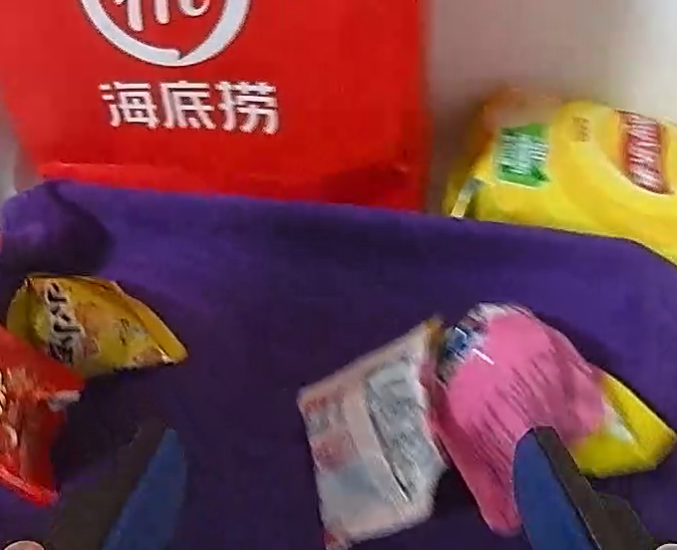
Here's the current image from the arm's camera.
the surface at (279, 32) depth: 24.5 centimeters
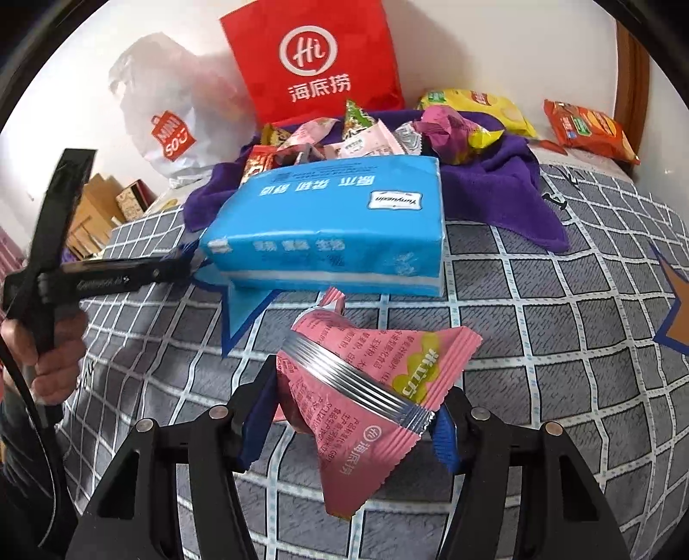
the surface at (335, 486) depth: 7.2 centimeters
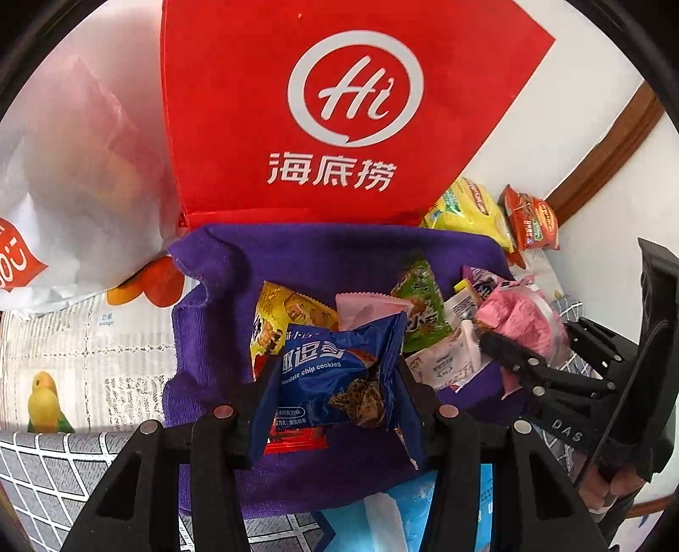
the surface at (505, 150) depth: 29.5 centimeters
